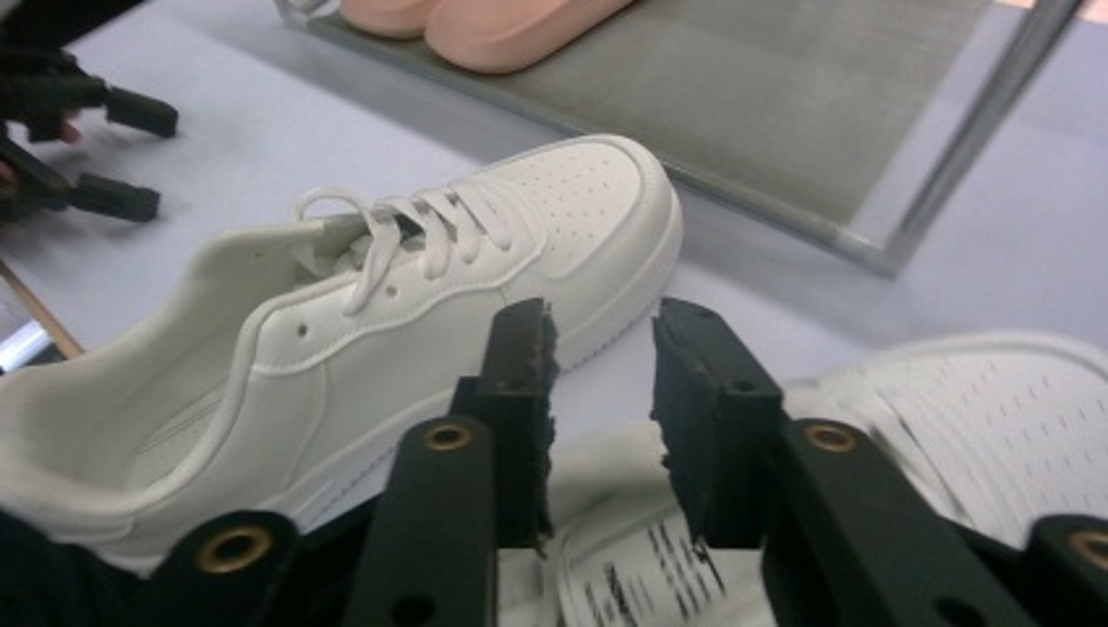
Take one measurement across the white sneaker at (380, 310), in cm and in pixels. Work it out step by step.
True span ≈ 24.8 cm
Endpoints: (37, 524), (641, 149)
Span in the image = sqrt((641 - 37)^2 + (524 - 149)^2) = 711 px
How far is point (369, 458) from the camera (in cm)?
21.7
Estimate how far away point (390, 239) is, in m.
0.20
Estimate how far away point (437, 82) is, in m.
0.39
